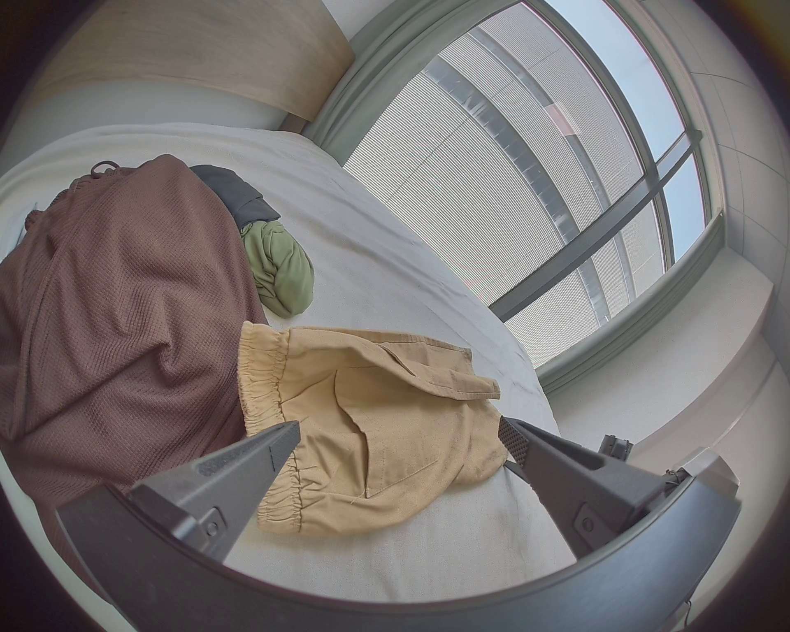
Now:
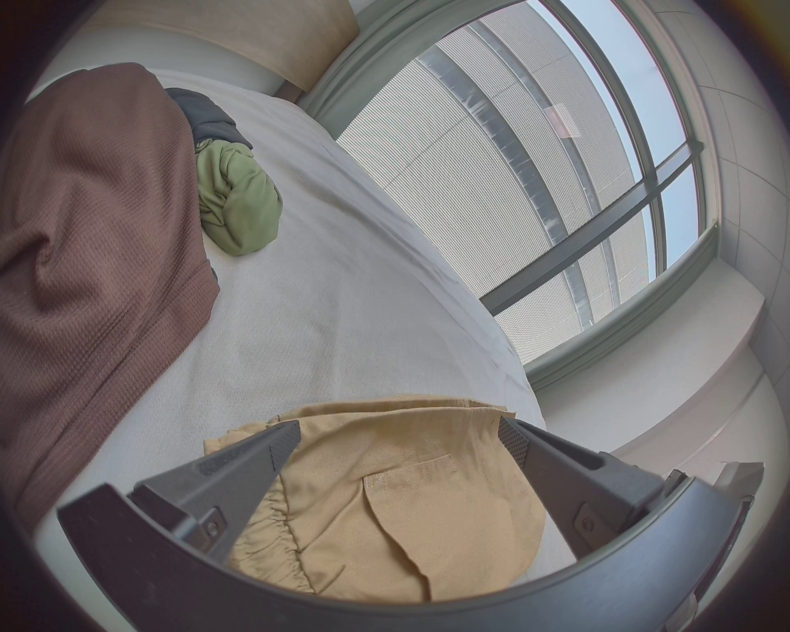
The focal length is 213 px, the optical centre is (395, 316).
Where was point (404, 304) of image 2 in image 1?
[415, 330]
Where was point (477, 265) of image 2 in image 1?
[489, 269]
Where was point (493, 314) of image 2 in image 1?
[504, 319]
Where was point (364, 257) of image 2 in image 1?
[380, 294]
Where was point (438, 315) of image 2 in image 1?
[447, 333]
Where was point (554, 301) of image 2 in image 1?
[570, 298]
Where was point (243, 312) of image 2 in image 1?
hidden
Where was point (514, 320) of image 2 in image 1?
[530, 321]
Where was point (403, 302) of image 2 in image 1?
[414, 328]
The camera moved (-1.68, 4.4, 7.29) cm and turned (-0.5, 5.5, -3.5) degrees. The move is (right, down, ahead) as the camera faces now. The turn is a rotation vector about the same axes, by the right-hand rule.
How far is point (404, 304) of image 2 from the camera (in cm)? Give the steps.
Same point in image 1: (415, 330)
Lens distortion: small
With the camera's turn undone = (415, 330) rotated by (0.5, -5.5, 3.5) degrees = (394, 329)
Shift in y = 329 - 304 = 25 px
Pixels from centre = 329 - 316 = 13 px
Depth = (focal length * move down - pixels from centre * move ahead) / shift = (213 * 4.4 - 13 * 7.29) / 25 = (937.2 - 94.77) / 25 = 842.43 / 25 = 33.7 cm
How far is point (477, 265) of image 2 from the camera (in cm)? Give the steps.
Same point in image 1: (489, 269)
Lens distortion: small
With the camera's turn undone = (489, 269) rotated by (0.5, -5.5, 3.5) degrees = (468, 274)
Shift in x = 468 - 477 = -9 px, too small to triangulate
Depth: about 130.8 cm
